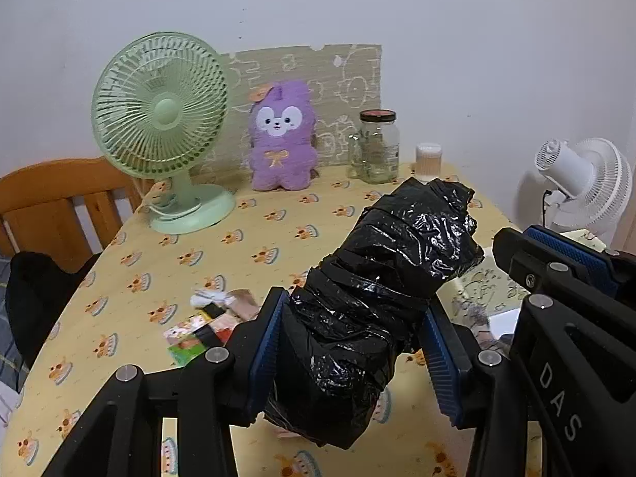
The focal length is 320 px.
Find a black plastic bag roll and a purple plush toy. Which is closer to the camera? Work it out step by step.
Black plastic bag roll: pixel (356, 314), depth ≈ 9.9 cm
Purple plush toy: pixel (282, 156), depth ≈ 59.2 cm
Comparison: 9.9 < 59.2
Answer: black plastic bag roll
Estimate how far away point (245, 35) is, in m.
0.57
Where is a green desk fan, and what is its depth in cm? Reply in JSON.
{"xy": [160, 98], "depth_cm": 35.1}
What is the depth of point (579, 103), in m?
0.75
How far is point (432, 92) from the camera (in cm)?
69.1
